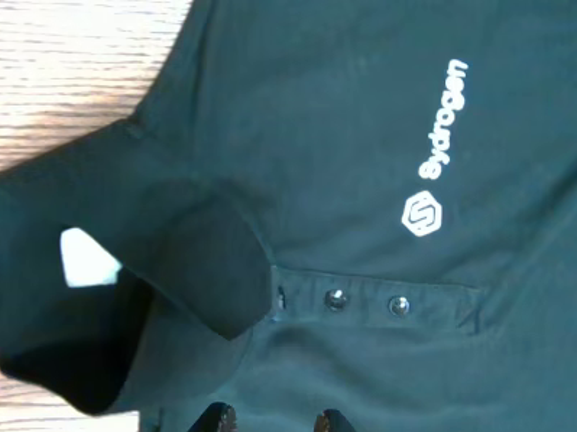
[request] What distance is there between the logo at (422, 217) and the fabric at (464, 156)?
[reply] 41 mm or so.
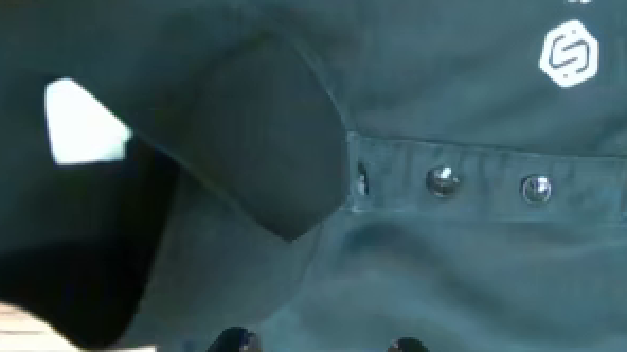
[request] What distance is there between the logo at (570, 43) and the fabric at (528, 32)?
[reply] 18 mm or so.
